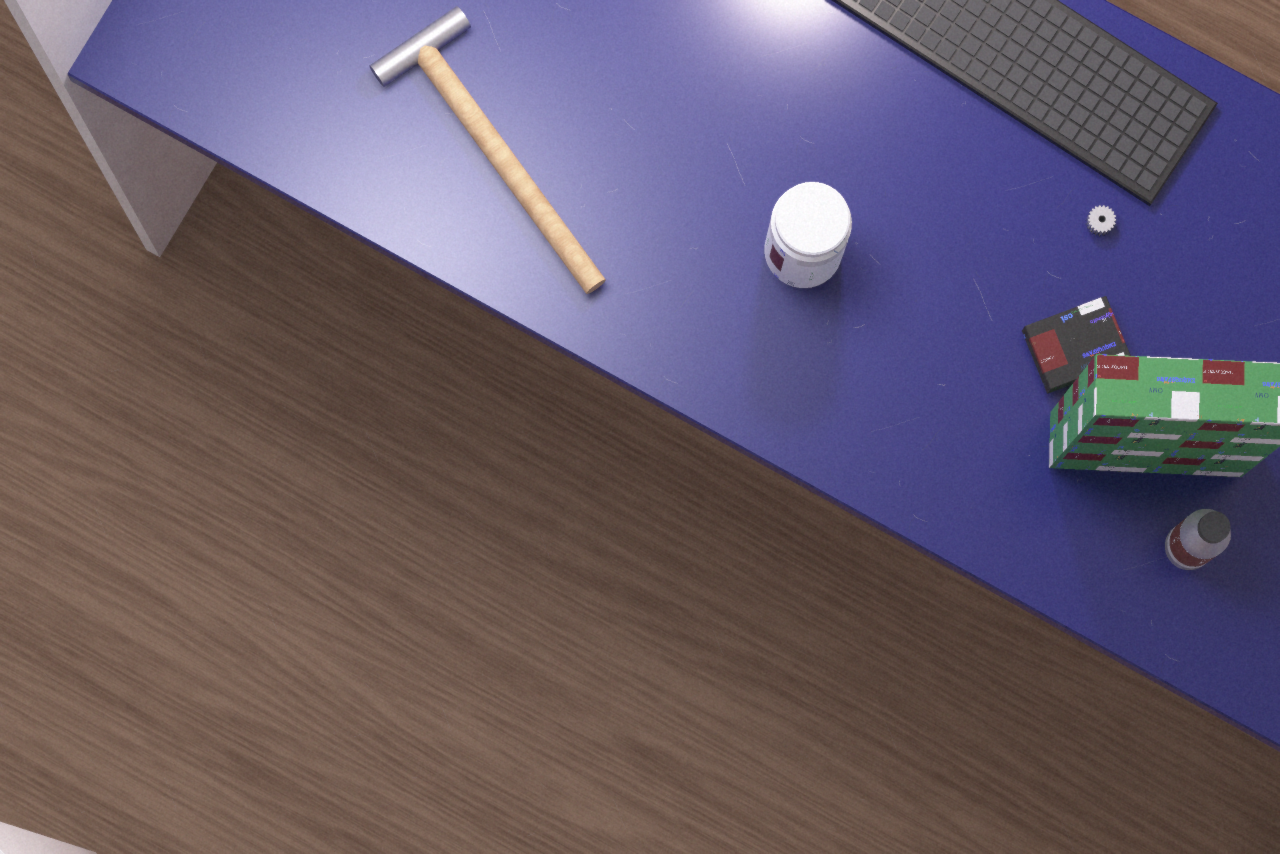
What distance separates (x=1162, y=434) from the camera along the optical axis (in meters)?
3.166

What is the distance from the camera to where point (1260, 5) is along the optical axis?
432.4 cm

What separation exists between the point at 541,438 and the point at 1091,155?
1.022 meters

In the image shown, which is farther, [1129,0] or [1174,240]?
[1129,0]

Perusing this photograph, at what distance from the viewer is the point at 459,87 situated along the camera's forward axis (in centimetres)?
341.8

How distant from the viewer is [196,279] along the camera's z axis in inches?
166.74

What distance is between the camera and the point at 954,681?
13.662 feet

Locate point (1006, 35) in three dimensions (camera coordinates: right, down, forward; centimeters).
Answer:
(38.1, -40.7, 344.7)

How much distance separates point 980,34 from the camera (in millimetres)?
3445

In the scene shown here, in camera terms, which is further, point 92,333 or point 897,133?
point 92,333

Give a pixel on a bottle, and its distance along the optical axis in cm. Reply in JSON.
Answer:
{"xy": [1198, 539], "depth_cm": 325.2}

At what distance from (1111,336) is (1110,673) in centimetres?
89.0

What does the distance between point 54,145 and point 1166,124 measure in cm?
154.0

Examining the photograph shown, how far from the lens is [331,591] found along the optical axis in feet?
13.679

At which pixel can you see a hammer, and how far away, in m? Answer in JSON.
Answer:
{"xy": [486, 136], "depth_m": 3.408}

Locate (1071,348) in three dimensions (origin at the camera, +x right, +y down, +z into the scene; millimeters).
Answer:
(439, -80, 3380)

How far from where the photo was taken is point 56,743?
4130 mm
